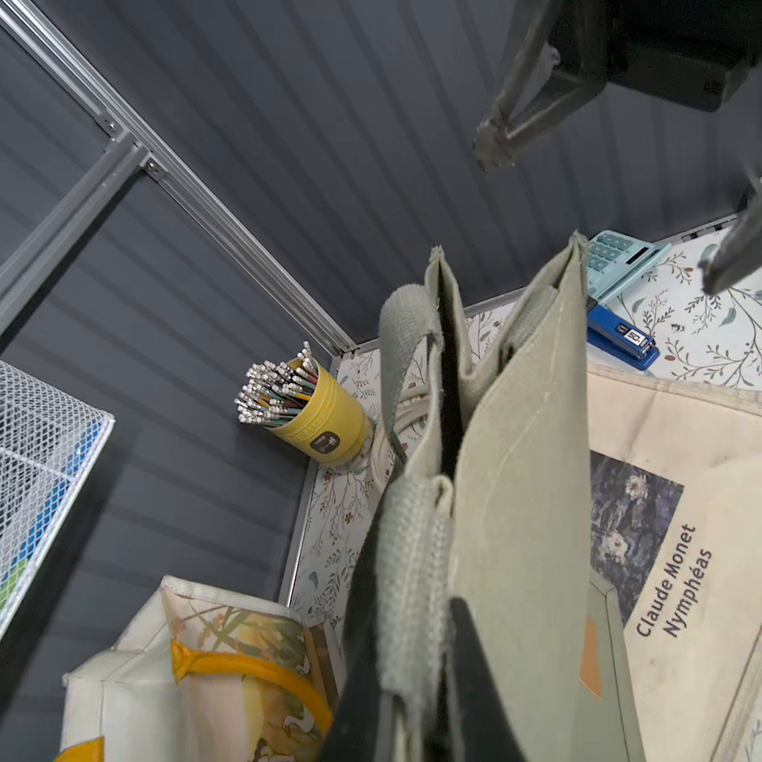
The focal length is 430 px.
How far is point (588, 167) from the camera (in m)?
0.585
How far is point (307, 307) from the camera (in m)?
0.808
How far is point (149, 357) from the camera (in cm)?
54.8
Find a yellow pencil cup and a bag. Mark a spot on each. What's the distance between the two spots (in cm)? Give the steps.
Yellow pencil cup: pixel (329, 430), depth ≈ 60.3 cm
Bag: pixel (465, 612), depth ≈ 8.2 cm
Difference across the image ≈ 13.3 cm
Depth difference = 60.3 - 8.2 = 52.1 cm
Distance = √(difference across the image² + depth difference²) = √(13.3² + 52.1²) = 53.8 cm
